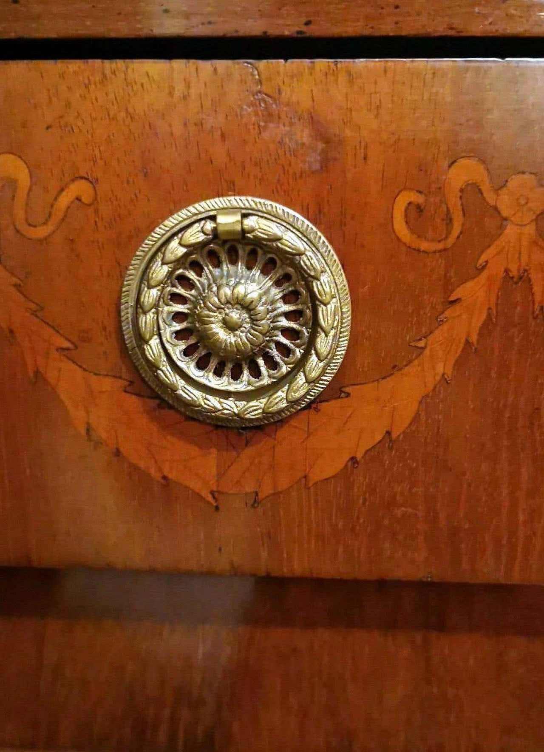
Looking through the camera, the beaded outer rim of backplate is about 17.0 centimetres away.
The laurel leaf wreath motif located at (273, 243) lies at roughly 17.1 centimetres from the camera.
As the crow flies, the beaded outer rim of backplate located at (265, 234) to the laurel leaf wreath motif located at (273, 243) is 0.3 centimetres.
